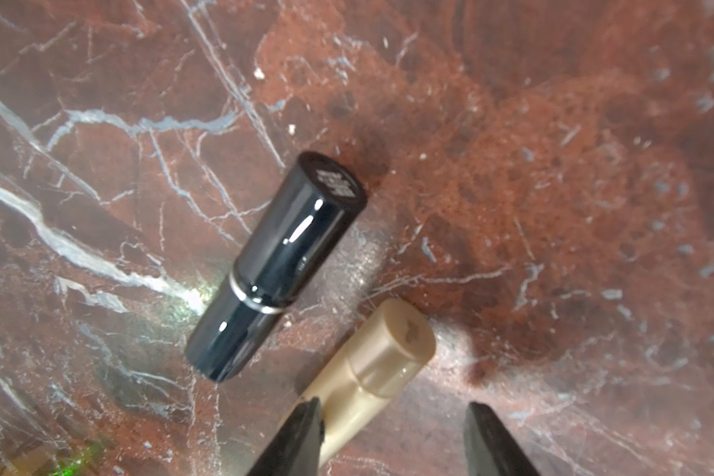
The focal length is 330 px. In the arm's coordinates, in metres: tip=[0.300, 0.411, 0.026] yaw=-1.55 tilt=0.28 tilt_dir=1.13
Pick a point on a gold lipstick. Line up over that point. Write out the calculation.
Gold lipstick: at (378, 364)
Where the gripper would land: (395, 406)
Gap right in the picture ~ -0.005 m
Gap up in the picture ~ 0.014 m
Picture right, in the arm's axes = (cos(yaw), sin(yaw)) = (cos(-1.55), sin(-1.55)) = (0.021, -1.000)
Picture up, in the arm's axes = (-sin(yaw), cos(yaw)) = (1.000, 0.021)
Move = gap right * picture right + gap up * picture up = -0.005 * (0.021, -1.000) + 0.014 * (1.000, 0.021) = (0.014, 0.005) m
New position = tip + move = (0.300, 0.411) + (0.014, 0.005) = (0.314, 0.416) m
Distance to move = sqrt(0.014**2 + 0.005**2) = 0.015 m
Already lined up (within 0.02 m)? 0.015 < 0.02, so yes
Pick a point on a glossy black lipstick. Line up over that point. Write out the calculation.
Glossy black lipstick: at (276, 268)
Where the gripper would land: (395, 406)
Gap right in the picture ~ -0.029 m
Gap up in the picture ~ 0.043 m
Picture right, in the arm's axes = (cos(yaw), sin(yaw)) = (cos(-1.55), sin(-1.55)) = (0.021, -1.000)
Picture up, in the arm's axes = (-sin(yaw), cos(yaw)) = (1.000, 0.021)
Move = gap right * picture right + gap up * picture up = -0.029 * (0.021, -1.000) + 0.043 * (1.000, 0.021) = (0.042, 0.030) m
New position = tip + move = (0.300, 0.411) + (0.042, 0.030) = (0.342, 0.441) m
Distance to move = sqrt(0.042**2 + 0.030**2) = 0.052 m
Already lined up (within 0.02 m)? 0.052 >= 0.02, so no
